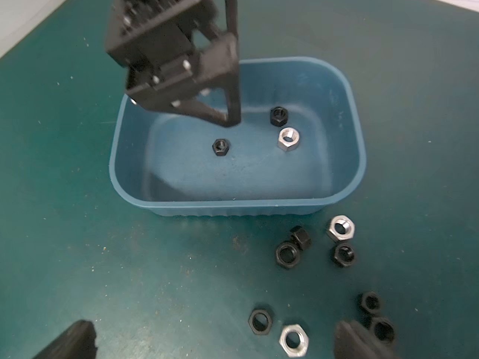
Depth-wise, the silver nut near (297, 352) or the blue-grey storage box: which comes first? silver nut
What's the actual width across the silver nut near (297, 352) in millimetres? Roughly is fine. 25
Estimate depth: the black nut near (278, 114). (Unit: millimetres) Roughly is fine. 334
